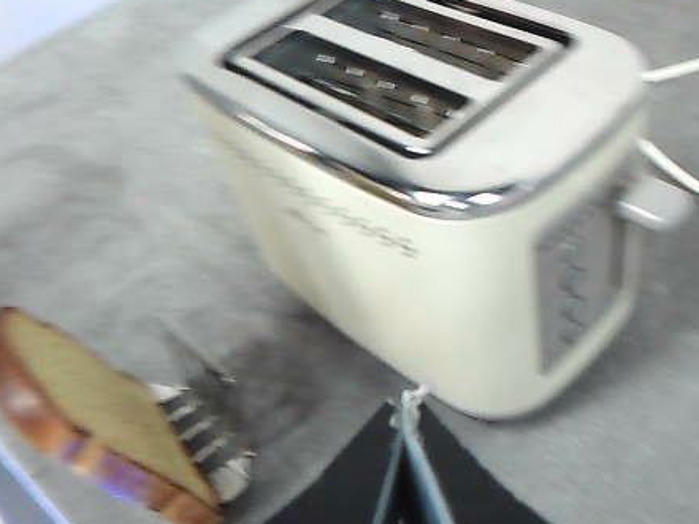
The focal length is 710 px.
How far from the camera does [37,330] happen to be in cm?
37.5

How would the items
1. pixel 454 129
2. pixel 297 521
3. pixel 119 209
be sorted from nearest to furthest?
pixel 297 521
pixel 454 129
pixel 119 209

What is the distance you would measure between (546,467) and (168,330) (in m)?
0.282

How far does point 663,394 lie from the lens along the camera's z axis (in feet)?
1.313

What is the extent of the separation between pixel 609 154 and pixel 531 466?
0.181 metres

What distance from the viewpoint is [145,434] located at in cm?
39.2

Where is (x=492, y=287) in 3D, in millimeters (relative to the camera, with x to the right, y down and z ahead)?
(64, 11, 317)

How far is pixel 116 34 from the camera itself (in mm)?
879

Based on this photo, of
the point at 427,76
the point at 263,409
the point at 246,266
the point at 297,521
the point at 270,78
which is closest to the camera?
the point at 297,521

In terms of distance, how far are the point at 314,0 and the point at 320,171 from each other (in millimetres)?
146

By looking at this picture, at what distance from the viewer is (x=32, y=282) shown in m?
0.593

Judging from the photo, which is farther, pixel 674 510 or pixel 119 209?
pixel 119 209

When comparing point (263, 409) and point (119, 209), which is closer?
point (263, 409)

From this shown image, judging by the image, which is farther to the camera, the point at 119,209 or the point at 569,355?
the point at 119,209

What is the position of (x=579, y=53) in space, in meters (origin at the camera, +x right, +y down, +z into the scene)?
(0.110, -0.100, 0.338)

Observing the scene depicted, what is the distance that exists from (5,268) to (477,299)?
17.46 inches

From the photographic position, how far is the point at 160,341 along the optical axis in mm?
519

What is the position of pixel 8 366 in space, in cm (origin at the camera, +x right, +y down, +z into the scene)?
(-14.5, 4.5, 32.1)

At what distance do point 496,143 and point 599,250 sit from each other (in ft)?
0.285

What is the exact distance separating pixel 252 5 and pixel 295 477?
11.09 inches

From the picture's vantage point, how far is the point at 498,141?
1.004 ft

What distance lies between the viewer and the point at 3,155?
2.414ft

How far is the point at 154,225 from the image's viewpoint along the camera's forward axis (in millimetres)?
612
